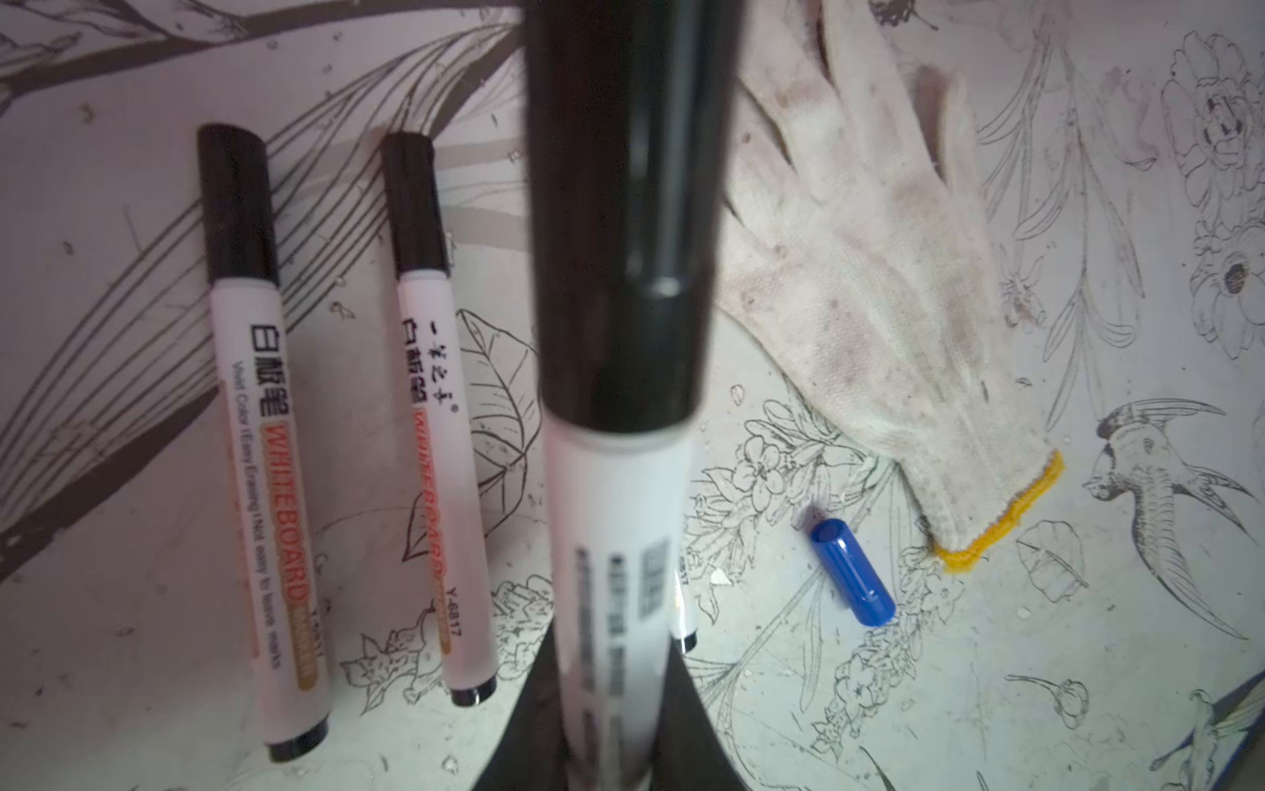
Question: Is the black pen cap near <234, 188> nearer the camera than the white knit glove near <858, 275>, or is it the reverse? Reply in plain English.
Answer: Of the two, the black pen cap near <234, 188> and the white knit glove near <858, 275>, the one nearest the camera is the black pen cap.

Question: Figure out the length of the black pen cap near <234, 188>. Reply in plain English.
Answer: Tip to tip, the black pen cap near <234, 188> measures about 3.4cm.

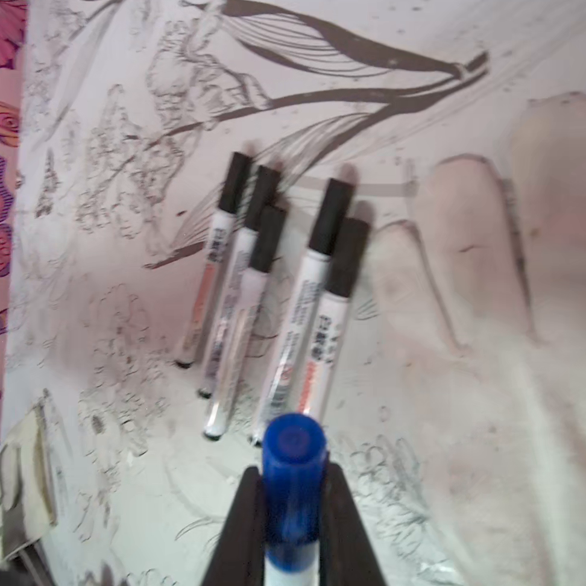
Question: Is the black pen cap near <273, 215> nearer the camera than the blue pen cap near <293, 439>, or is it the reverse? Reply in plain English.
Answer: Of the two, the black pen cap near <273, 215> and the blue pen cap near <293, 439>, the one nearest the camera is the blue pen cap.

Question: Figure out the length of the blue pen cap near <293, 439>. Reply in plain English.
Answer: Tip to tip, the blue pen cap near <293, 439> measures about 3.3cm.

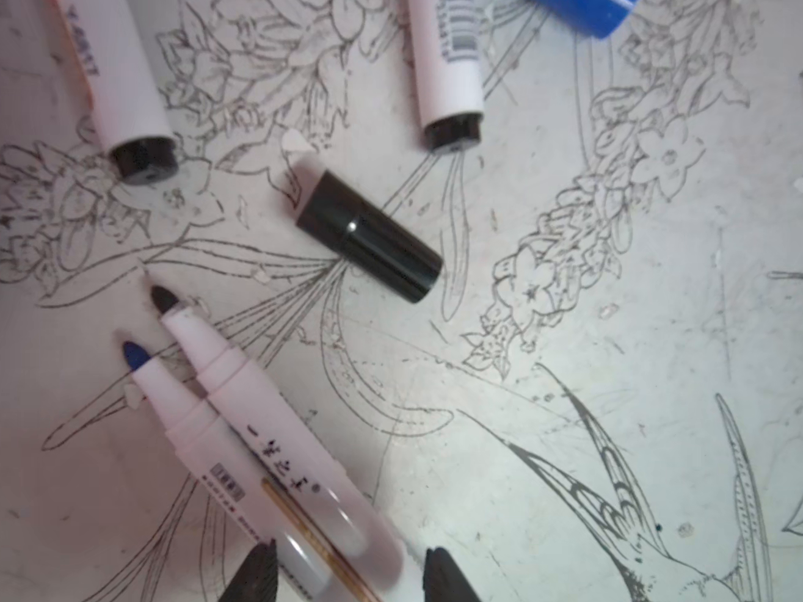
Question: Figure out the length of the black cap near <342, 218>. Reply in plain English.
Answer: Tip to tip, the black cap near <342, 218> measures about 3.3cm.

